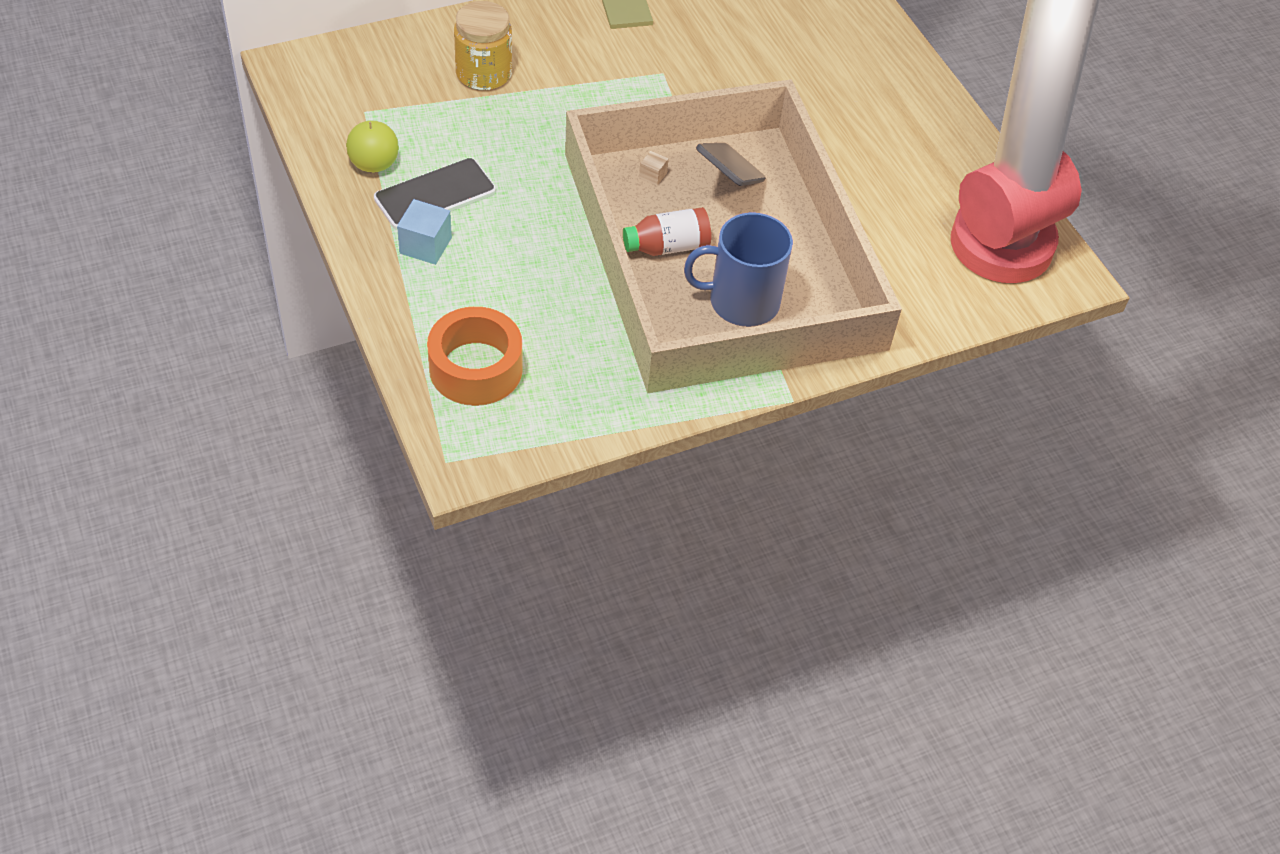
Tell me how far into the scene the cube at x=653, y=168 sits, measured from the camera. Answer: 2.00 m
If I drew a straight line from the cube at x=653, y=168 to the jar at x=483, y=45, how long would it be? Answer: 0.28 m
If you measured straight from the surface at x=78, y=300 to the bottle at x=669, y=232 with a ruler, what would you get? Answer: 1.26 m
Given the jar at x=483, y=45 and the surface at x=539, y=494, return the one farther from the camera. Answer: The jar at x=483, y=45
Does the gap between the lens and the surface at x=712, y=244 exceed 3 m? Answer: No
If you measured from the camera, how much farther would the surface at x=619, y=580 be than the surface at x=1006, y=177? Answer: 0.56 m
